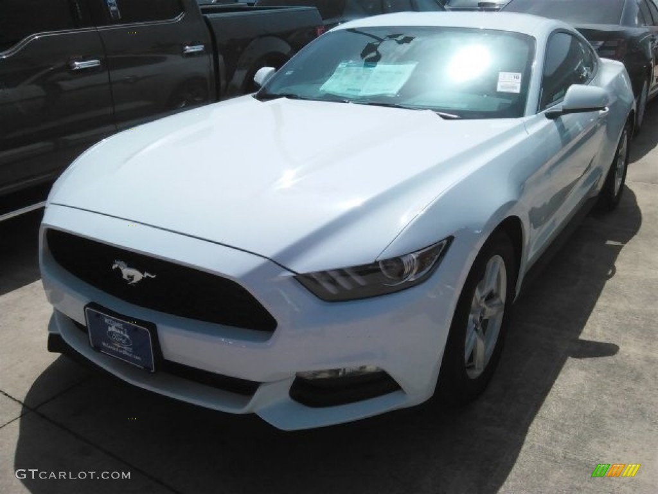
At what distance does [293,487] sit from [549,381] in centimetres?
132

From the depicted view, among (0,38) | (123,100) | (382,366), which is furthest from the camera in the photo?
(123,100)

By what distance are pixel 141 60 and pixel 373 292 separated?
11.6ft

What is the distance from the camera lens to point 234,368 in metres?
2.18

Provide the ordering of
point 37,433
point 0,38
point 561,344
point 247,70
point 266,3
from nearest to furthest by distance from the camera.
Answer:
point 37,433 < point 561,344 < point 0,38 < point 247,70 < point 266,3

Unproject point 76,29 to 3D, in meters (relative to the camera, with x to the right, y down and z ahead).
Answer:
(-1.71, -1.47, 4.61)

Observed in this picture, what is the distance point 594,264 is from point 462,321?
2220 mm

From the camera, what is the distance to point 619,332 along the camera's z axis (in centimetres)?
349

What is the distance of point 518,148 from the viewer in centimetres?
297

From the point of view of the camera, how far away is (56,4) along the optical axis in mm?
4500

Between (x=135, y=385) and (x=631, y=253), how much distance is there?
11.3 feet

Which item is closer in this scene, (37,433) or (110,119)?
(37,433)

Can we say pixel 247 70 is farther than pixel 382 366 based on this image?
Yes

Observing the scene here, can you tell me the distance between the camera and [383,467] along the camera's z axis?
252 cm

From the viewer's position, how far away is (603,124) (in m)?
4.23

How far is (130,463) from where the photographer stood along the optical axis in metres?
2.52

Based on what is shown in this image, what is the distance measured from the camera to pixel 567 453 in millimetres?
2600

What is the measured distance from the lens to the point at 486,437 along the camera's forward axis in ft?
8.82

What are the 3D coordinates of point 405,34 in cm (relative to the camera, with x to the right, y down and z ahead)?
(43, -121, 388)

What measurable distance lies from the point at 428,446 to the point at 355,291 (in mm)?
829

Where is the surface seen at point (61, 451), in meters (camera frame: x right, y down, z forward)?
(-1.01, 0.77, 2.57)

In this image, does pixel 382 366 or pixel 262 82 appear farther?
pixel 262 82

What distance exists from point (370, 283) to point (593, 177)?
2583 mm
